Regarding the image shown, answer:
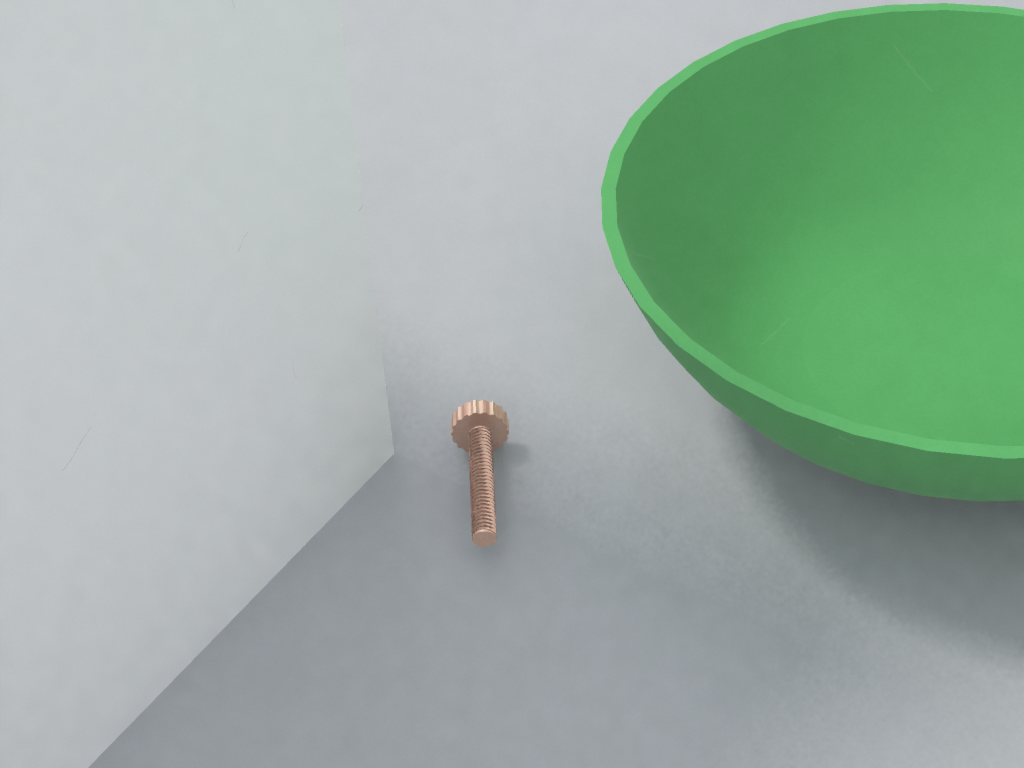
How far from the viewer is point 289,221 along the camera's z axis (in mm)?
327

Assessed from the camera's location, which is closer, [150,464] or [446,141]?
[150,464]

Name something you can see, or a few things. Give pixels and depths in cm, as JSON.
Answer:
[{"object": "bolt", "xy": [480, 441], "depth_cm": 37.9}]

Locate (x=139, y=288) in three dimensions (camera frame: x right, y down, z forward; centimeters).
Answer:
(-6.0, -1.5, 29.8)

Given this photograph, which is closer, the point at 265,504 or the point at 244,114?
the point at 244,114

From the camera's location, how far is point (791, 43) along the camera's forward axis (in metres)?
0.421

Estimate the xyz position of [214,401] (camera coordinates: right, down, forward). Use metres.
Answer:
(-0.052, 0.003, 0.327)

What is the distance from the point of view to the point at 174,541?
1.088 ft

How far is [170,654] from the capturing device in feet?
1.127

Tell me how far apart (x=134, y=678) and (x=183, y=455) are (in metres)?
0.044

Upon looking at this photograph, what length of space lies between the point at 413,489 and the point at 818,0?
0.211 metres

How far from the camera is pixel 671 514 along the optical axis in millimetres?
373

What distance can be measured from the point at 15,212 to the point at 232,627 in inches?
4.54

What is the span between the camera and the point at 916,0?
0.511 meters

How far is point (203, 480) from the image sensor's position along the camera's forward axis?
33.3 centimetres

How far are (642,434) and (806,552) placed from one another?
1.81 inches

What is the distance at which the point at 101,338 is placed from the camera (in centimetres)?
29.4

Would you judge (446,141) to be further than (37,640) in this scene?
Yes
